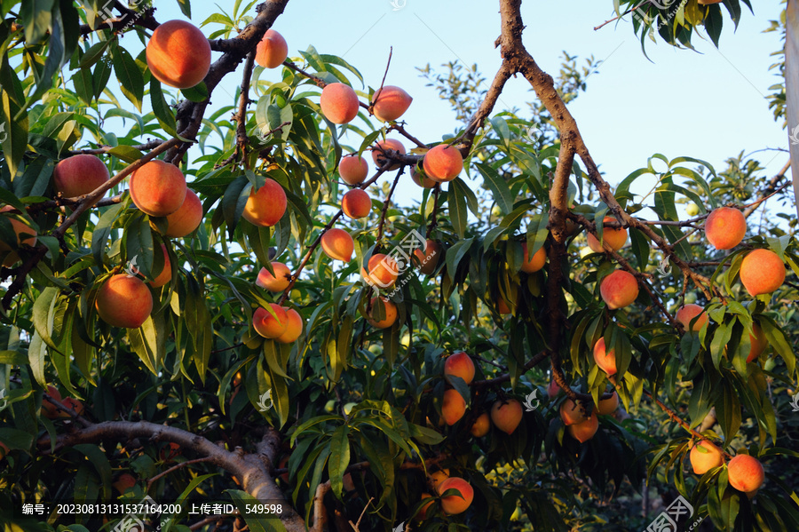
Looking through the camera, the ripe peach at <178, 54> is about 924 millimetres away.
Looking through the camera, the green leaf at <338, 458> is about 1213 millimetres away.
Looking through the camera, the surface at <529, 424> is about 1596 millimetres away.
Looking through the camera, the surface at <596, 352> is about 1281 millimetres away.
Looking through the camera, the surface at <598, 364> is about 1287 millimetres away.
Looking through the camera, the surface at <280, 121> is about 1130 millimetres away.
